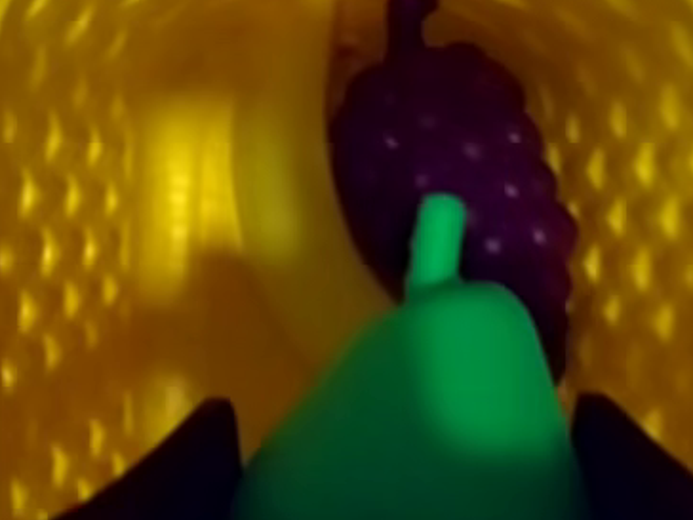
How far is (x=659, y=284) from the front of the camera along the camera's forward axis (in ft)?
0.626

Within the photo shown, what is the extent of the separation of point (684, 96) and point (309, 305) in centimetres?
11.9

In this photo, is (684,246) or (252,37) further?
(252,37)

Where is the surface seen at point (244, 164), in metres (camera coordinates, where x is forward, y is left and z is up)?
(0.214, 0.030, 0.028)

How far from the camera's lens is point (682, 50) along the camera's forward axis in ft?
0.553

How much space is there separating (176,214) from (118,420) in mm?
67

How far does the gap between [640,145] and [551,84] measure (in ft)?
0.123

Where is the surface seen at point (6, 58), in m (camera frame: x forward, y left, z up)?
(0.140, 0.072, 0.042)

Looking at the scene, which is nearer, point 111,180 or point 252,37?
point 111,180

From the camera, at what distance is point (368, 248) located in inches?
8.25

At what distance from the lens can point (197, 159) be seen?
23.0cm

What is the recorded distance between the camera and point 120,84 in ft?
0.642

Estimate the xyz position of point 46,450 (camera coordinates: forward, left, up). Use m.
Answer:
(0.161, 0.072, -0.044)

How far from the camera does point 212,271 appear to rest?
0.228 m

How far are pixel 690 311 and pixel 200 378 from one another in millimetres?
146

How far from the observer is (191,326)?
8.94 inches

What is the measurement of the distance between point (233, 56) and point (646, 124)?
122 mm

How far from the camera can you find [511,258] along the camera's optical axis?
0.664ft

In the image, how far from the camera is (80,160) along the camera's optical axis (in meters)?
0.179

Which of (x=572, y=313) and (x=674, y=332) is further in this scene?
(x=572, y=313)

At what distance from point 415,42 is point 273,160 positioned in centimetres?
5.3
